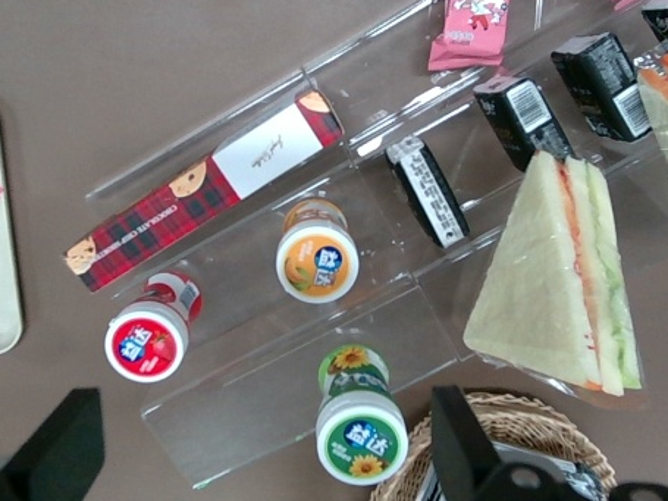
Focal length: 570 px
Prompt: how do i move the hand so it points straight at the green-lid cup, left/right and up/down
Report lengths in centimeters.
Response: 4.0 cm to the right; 11.1 cm down

Prompt: How far is the green-lid cup beyond where the jaws currently end, along the gripper axis (centimeters)?
Response: approximately 16.7 cm

